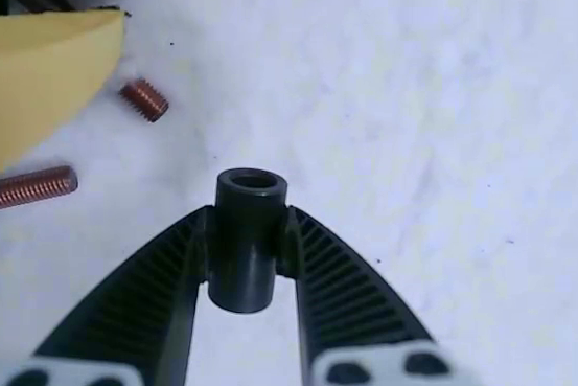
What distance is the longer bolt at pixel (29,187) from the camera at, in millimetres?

151

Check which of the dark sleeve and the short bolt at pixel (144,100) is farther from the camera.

short bolt

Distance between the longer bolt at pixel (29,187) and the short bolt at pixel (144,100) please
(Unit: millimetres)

47

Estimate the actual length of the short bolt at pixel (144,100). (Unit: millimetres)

14

